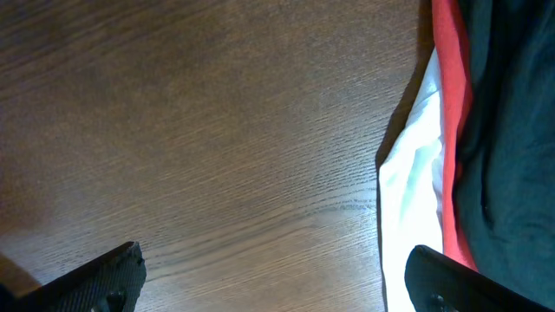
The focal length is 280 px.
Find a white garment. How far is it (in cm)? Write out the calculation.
Location: (411, 169)
Edge pixels: (379, 180), (442, 181)
Size in pixels = √((442 − 379)² + (181 − 180)²) = 63 px
True size ≈ 4.7 cm
Distance from the camera = focal length × true size ÷ size in pixels = 280 × 4.7 ÷ 63 = 20.9 cm
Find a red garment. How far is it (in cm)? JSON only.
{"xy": [449, 33], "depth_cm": 17.3}
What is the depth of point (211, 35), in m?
0.18
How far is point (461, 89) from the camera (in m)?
0.18
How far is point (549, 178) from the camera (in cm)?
20.3
